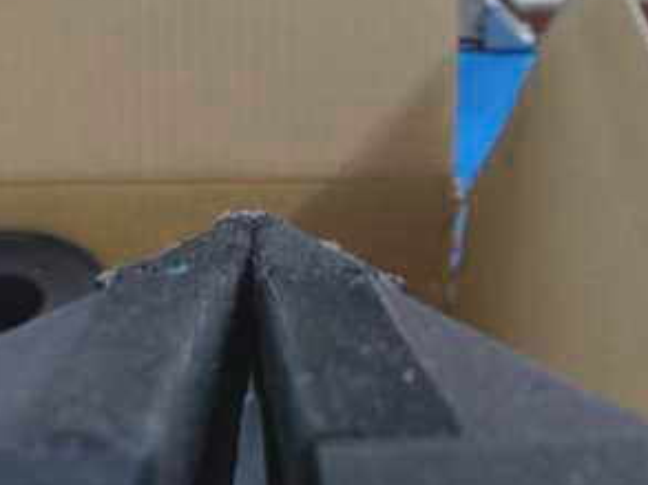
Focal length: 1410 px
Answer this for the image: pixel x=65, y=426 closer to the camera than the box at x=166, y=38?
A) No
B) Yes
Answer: B
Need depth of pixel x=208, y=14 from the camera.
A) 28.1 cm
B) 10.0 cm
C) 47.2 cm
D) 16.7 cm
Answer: C
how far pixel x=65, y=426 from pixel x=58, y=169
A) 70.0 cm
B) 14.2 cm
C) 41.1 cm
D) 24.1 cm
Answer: C
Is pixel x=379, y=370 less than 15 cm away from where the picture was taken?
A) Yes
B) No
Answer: A
